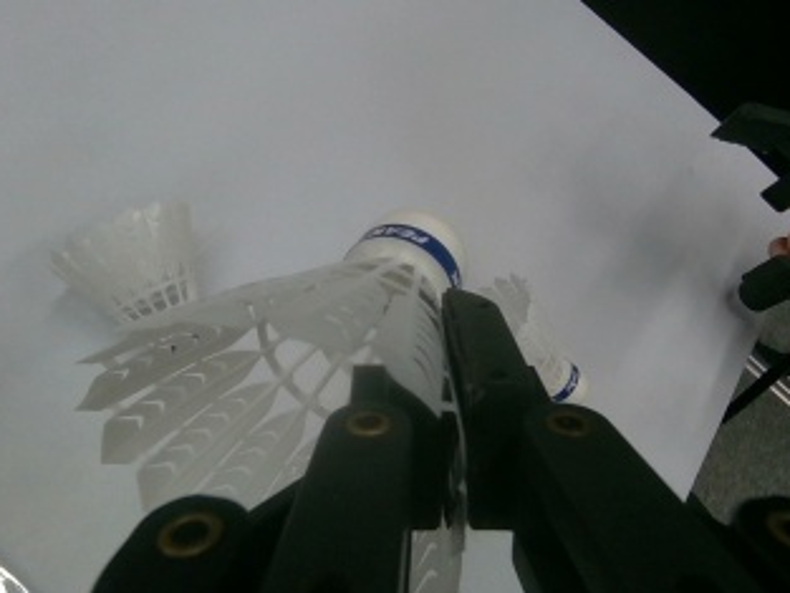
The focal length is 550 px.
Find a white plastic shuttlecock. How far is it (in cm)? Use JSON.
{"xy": [124, 263], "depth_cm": 22.5}
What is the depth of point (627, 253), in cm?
38.4
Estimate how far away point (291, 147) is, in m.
0.330
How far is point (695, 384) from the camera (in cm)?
35.9
